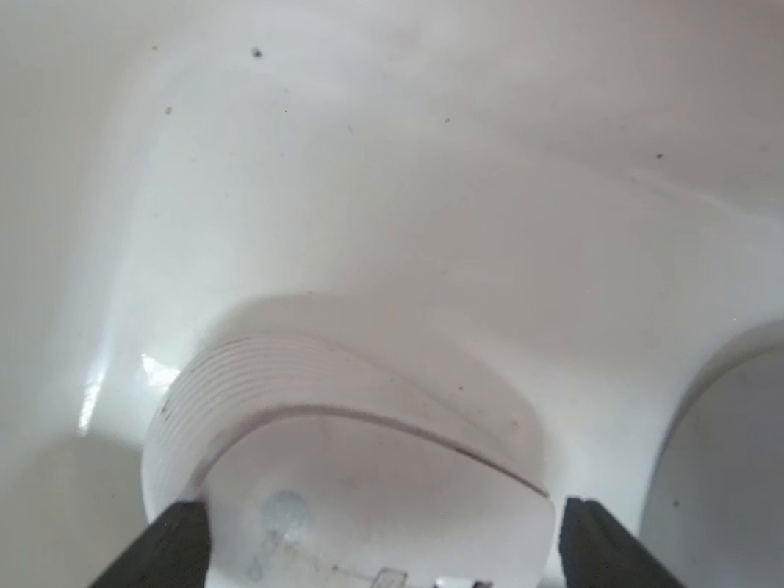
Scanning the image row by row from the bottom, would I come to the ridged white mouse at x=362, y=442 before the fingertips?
Nope.
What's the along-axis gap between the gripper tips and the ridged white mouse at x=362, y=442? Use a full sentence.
The ridged white mouse at x=362, y=442 lies ahead of the gripper tips, along the gripper axis, by 1.2 centimetres.
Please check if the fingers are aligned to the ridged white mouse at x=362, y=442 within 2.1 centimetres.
yep
